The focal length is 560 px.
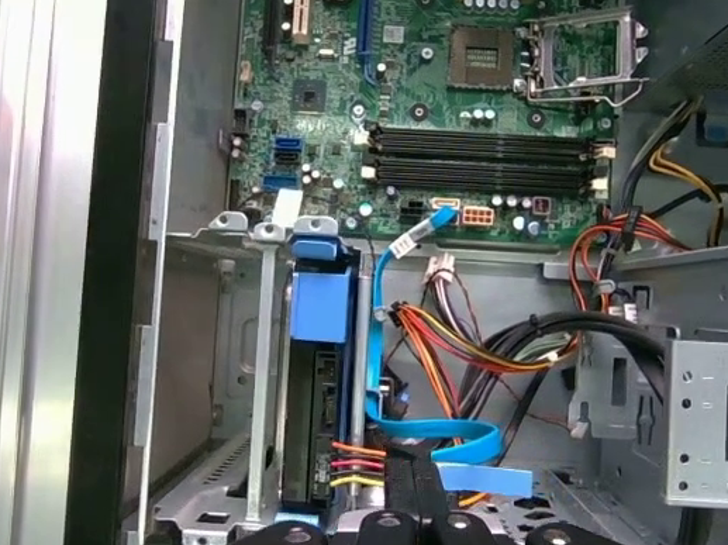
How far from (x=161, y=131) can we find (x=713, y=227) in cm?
32.7

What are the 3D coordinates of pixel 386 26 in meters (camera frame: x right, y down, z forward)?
(0.015, -0.161, 0.362)

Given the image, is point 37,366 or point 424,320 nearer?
point 424,320

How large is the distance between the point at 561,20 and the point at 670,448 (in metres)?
0.266

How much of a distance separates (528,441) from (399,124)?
222mm

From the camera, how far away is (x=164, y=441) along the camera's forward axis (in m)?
0.267

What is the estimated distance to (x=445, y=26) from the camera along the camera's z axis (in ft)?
1.180

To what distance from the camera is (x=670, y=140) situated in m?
0.354

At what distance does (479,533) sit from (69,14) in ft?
1.416

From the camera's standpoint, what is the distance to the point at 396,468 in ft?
0.510

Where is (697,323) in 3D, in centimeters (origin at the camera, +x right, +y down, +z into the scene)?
(15.0, 2.3, 24.6)

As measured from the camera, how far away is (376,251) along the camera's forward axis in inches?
14.36

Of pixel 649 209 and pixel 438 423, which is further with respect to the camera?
pixel 649 209

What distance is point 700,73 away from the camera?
301 mm

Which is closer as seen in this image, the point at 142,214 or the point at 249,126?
the point at 142,214

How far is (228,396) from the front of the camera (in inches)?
14.52

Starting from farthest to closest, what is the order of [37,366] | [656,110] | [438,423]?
[37,366] → [656,110] → [438,423]

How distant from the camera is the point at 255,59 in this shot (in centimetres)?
36.4

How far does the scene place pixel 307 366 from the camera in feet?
0.715

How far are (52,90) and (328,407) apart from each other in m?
0.321

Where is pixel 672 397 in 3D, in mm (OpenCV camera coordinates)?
(114, 46, 203)

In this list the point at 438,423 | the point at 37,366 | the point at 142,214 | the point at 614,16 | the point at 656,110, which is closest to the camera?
the point at 142,214

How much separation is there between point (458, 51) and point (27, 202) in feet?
1.019
